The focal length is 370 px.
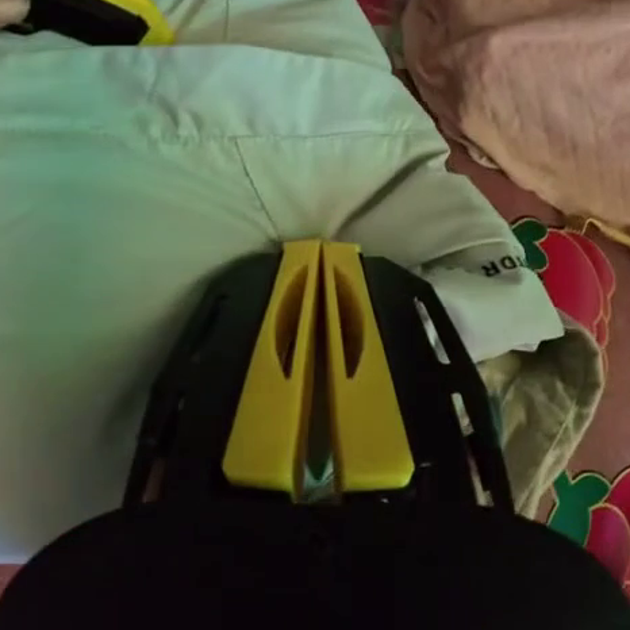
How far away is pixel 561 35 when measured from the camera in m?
0.232

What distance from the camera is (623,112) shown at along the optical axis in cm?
25.5

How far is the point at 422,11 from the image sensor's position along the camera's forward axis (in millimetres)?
358

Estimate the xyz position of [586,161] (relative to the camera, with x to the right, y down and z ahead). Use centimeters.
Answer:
(28.9, -14.9, 31.3)

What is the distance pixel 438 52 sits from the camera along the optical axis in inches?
12.44

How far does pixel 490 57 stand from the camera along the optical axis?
0.868 feet

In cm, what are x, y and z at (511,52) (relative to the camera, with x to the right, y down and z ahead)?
(18.1, -22.8, 25.5)

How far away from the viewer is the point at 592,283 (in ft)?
1.153

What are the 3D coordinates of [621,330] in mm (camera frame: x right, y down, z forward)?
(345, 32, 346)

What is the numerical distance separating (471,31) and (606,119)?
0.162m

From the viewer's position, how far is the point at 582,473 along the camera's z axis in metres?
0.284

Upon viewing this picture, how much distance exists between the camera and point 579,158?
31.4cm

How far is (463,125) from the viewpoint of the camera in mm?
329
